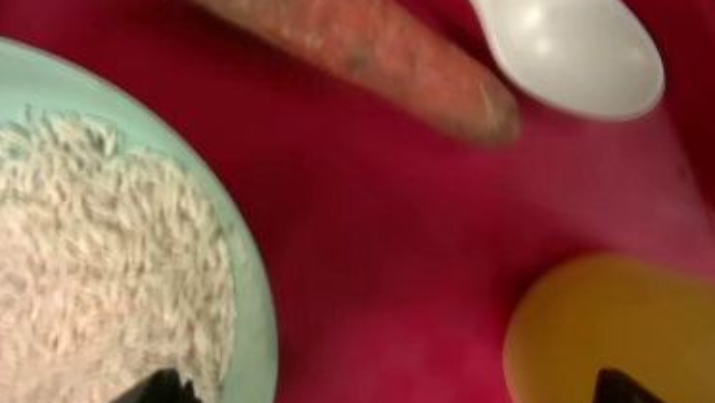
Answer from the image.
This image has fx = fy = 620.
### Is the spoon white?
Yes, it's white.

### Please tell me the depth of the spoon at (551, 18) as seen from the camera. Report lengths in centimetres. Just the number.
15.1

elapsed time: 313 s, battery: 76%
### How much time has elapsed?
The elapsed time is 313 s.

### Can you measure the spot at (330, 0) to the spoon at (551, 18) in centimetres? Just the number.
5.7

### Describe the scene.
Several items rest on a deep red surface, seen from above in a slightly blurry view. A pale dish of white rice-like grains is on the left, with a carrot and the end of a white spoon near the top. A smooth yellow object is at the lower right, and dark gripper tips show along the bottom edge.

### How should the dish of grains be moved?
Keep it level and move it slowly so the grains don't spill.

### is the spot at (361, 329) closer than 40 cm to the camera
Yes

